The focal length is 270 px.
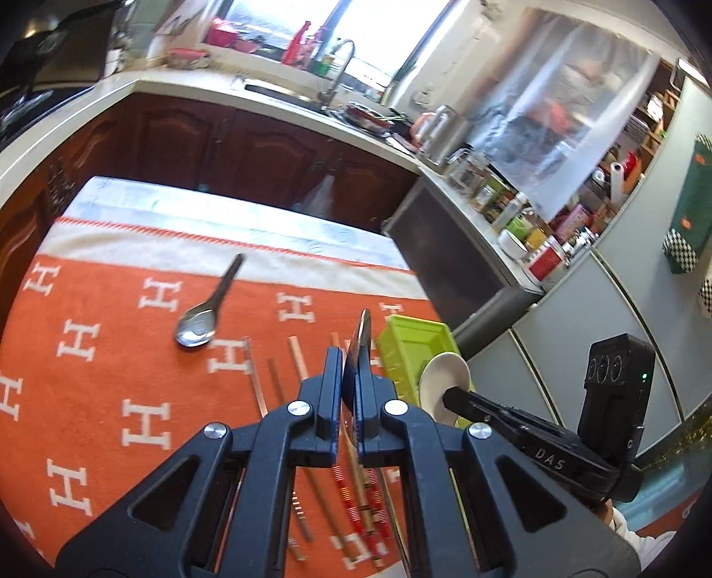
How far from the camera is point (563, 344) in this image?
538mm

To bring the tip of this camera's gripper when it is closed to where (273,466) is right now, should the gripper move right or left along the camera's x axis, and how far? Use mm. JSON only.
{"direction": "left", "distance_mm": 18}

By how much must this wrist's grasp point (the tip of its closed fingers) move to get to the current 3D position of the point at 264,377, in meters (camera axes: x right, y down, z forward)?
(-0.086, 0.066, 0.132)

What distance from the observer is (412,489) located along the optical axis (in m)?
0.048

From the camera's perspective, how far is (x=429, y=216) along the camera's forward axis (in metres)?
0.978

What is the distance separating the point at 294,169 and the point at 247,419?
84.1cm

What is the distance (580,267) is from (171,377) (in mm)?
849

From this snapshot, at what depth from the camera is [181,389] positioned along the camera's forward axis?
0.677 ft

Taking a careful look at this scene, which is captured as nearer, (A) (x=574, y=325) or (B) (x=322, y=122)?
(A) (x=574, y=325)

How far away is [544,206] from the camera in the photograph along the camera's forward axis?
83.9 centimetres

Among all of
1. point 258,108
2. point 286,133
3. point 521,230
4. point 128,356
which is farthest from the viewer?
point 521,230

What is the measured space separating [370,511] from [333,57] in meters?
1.578

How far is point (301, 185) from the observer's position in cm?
93.5

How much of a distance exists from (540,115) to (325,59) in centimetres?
106.1

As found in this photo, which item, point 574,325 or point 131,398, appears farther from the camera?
point 574,325

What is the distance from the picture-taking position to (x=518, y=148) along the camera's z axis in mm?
952

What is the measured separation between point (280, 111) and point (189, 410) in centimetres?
80.8

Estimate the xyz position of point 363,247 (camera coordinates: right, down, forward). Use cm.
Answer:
(3.0, -6.6, 54.8)

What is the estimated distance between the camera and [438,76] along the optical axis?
1.159m

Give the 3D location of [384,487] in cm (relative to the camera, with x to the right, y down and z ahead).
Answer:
(3.8, 21.8, 22.7)

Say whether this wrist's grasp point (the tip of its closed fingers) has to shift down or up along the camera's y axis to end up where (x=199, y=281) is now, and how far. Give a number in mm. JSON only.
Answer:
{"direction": "up", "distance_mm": 34}

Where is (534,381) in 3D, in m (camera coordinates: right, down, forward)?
(0.506, 0.274, 0.583)

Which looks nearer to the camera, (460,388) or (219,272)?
(460,388)

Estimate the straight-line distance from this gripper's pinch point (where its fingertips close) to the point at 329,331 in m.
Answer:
0.225

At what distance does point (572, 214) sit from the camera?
2.663 feet

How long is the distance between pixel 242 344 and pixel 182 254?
148mm

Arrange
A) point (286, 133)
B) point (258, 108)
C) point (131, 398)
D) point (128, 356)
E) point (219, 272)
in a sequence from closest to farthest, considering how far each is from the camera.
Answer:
point (131, 398) → point (128, 356) → point (219, 272) → point (258, 108) → point (286, 133)
